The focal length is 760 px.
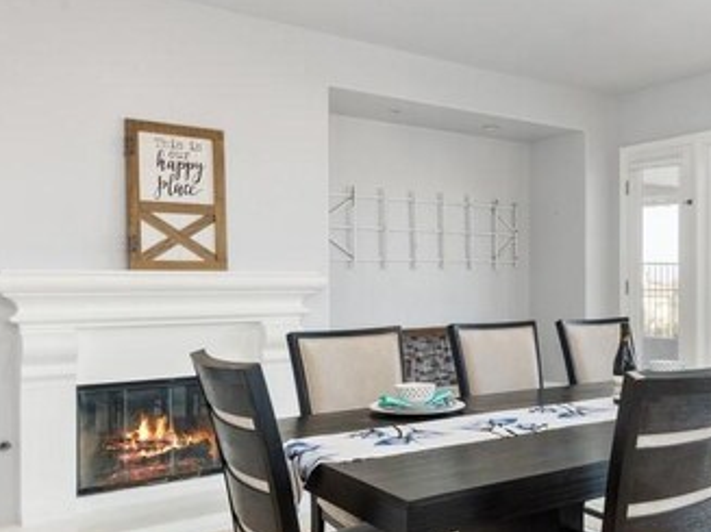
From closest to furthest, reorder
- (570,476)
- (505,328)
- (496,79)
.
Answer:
(570,476) < (505,328) < (496,79)

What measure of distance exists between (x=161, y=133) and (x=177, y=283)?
2.58 ft

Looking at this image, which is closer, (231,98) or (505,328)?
(505,328)

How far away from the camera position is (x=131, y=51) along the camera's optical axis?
13.5ft

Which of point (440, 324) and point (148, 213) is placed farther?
point (440, 324)

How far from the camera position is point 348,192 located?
5453 millimetres

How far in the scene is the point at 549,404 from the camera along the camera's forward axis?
8.70 feet

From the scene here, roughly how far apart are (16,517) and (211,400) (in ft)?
7.76

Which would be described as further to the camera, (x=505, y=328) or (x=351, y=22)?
(x=351, y=22)

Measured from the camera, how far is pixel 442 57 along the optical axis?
5013mm

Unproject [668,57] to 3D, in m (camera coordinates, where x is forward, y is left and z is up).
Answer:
(4.77, -2.05, 1.38)

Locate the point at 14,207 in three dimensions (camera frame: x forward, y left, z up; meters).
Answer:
(3.83, 1.55, 0.26)

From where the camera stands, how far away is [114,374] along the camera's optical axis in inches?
158

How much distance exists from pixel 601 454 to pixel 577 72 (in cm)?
395

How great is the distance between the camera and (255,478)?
1.82 meters

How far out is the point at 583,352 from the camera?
3480 mm

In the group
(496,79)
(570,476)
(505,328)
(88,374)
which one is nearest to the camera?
(570,476)

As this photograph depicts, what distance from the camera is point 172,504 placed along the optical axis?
13.1 feet

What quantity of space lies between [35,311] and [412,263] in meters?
2.73

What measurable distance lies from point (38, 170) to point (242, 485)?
249 cm

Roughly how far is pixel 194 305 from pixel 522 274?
309 centimetres

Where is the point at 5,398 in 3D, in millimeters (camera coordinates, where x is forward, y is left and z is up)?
(3821, 1601, -626)

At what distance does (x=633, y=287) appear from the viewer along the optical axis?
220 inches
